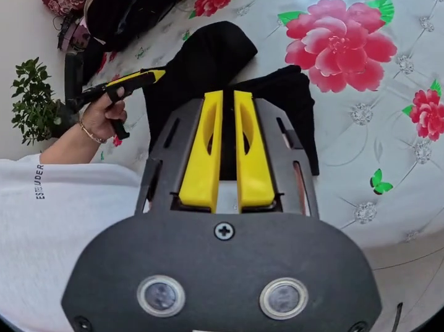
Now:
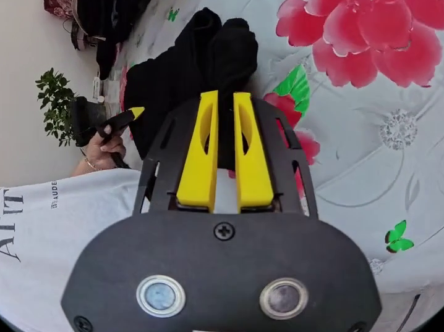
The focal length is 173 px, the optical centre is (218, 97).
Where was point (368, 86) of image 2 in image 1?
[341, 92]
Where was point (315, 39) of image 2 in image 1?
[310, 66]
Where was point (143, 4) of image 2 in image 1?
[153, 21]
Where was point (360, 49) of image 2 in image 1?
[336, 72]
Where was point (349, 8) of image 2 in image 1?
[331, 51]
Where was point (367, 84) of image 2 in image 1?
[340, 91]
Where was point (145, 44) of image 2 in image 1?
[150, 57]
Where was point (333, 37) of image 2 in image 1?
[321, 66]
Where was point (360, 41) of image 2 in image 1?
[336, 68]
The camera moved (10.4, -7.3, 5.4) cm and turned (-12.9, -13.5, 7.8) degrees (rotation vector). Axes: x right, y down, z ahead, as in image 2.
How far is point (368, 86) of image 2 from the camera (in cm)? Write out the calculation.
Match in image 1: (341, 92)
Lens distortion: too large to triangulate
Estimated depth ~ 11.5 cm
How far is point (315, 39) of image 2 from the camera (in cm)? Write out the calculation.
Match in image 1: (310, 66)
Lens distortion: too large to triangulate
Estimated depth ~ 15.1 cm
